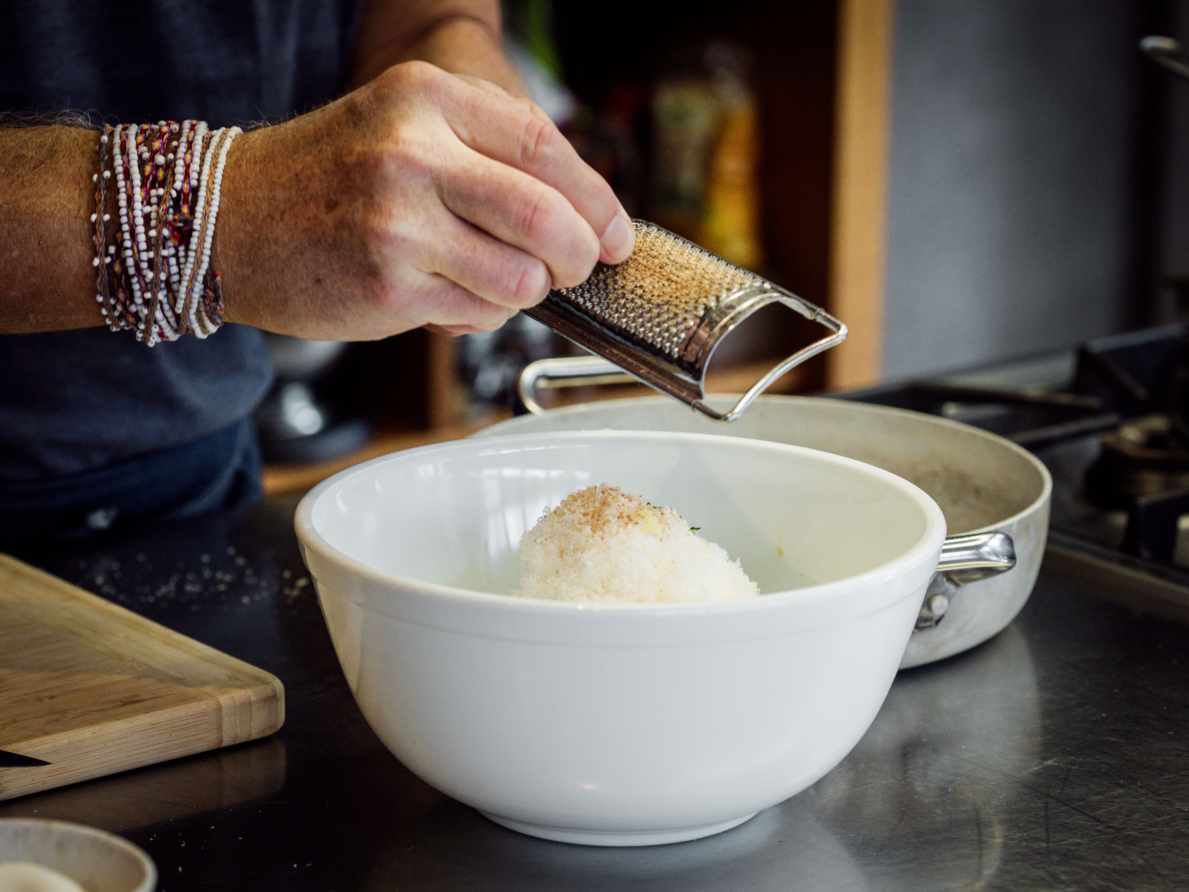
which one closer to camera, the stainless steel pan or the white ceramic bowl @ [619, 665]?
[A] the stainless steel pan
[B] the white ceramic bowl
B
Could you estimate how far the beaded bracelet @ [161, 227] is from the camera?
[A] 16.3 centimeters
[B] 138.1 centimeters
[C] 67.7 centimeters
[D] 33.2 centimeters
C
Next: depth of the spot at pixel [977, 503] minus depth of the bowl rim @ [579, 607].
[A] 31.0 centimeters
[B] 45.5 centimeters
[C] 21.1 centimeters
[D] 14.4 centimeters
A
